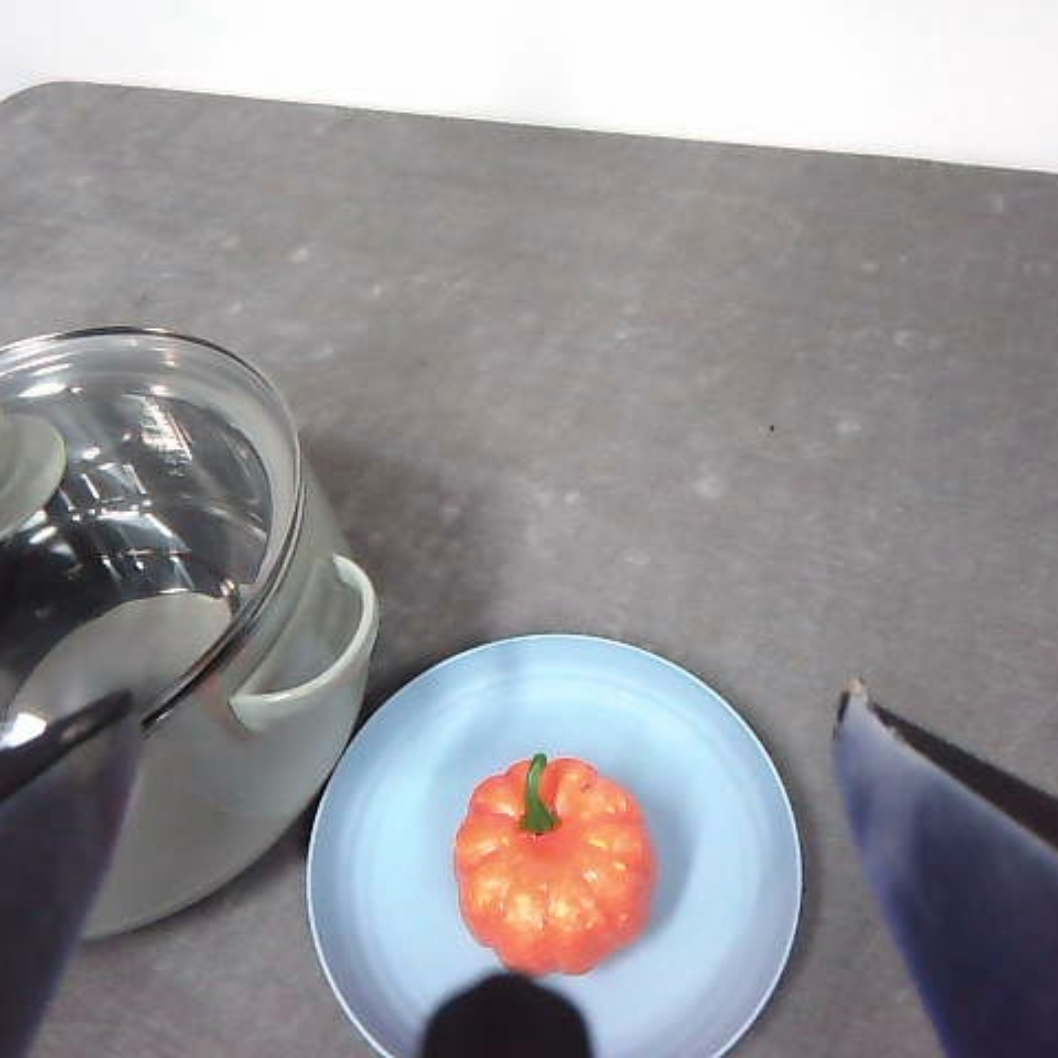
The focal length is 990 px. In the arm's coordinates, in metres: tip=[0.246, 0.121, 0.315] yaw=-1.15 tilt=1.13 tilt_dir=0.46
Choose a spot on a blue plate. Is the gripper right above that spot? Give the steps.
Blue plate: at (609, 704)
Where the gripper would land: below the image
Gap right in the image ≈ 0.031 m
Gap up in the image ≈ 0.183 m
Image right, in the arm's axes = (cos(yaw), sin(yaw)) = (cos(-1.15), sin(-1.15)) = (0.408, -0.913)
Image up, in the arm's axes = (-sin(yaw), cos(yaw)) = (0.913, 0.408)
Move = gap right * image right + gap up * image up = 0.031 * (0.408, -0.913) + 0.183 * (0.913, 0.408) = (0.180, 0.046) m
Target = tip + move = (0.246, 0.121) + (0.180, 0.046) = (0.426, 0.167) m
Length of the move = sqrt(0.180^2 + 0.046^2) = 0.186 m
Lined up (within 0.02 m)? 0.186 >= 0.02, so no
